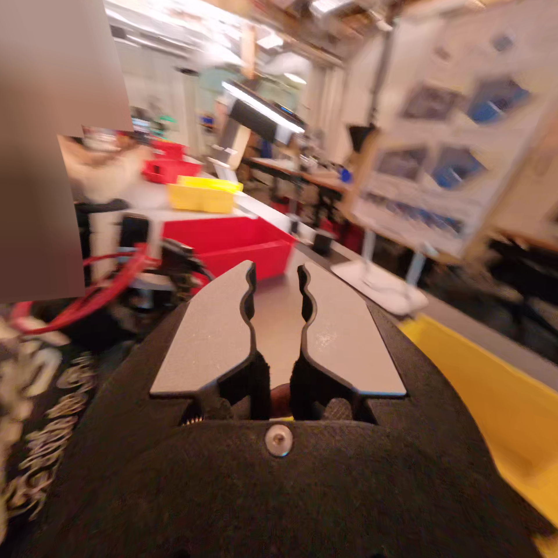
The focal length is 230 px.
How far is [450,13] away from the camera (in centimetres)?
347.7

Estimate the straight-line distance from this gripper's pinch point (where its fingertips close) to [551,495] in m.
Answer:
0.378

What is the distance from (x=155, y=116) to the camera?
479.9 cm

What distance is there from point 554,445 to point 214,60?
6984 millimetres

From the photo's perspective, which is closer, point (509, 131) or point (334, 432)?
point (334, 432)

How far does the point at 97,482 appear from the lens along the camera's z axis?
0.047 meters

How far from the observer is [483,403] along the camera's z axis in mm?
337

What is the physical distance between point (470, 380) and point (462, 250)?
0.819 feet

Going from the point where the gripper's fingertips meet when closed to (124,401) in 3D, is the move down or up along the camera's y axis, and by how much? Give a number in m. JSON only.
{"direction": "down", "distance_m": 0.040}

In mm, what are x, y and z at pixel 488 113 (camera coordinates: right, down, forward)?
(387, -305, 433)

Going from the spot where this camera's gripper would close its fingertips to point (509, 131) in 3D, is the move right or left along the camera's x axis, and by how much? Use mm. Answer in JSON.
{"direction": "right", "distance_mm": 404}

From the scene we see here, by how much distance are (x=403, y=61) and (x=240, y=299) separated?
6025mm

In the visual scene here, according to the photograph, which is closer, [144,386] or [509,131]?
[144,386]

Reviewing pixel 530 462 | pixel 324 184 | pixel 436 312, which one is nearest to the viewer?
pixel 530 462

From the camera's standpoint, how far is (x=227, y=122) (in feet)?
4.278

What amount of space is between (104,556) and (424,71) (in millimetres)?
782

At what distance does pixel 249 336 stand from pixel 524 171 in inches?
22.23

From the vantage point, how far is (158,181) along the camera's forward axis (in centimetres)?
138.0

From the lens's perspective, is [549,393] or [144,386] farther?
[549,393]

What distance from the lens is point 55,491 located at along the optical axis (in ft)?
0.149

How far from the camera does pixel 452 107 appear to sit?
0.475 metres

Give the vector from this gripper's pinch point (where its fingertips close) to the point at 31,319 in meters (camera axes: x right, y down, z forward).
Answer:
(-0.340, 0.064, 0.177)

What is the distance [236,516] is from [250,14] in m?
5.911

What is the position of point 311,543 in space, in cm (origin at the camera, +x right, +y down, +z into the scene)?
(0.5, 4.3, 3.8)

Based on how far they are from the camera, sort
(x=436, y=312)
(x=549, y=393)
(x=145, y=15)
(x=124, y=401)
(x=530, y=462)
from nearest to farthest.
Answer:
(x=124, y=401), (x=549, y=393), (x=530, y=462), (x=436, y=312), (x=145, y=15)

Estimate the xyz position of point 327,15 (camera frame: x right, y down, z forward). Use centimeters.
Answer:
(77.6, -419.3, 373.0)

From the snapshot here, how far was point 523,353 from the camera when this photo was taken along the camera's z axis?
0.498 m
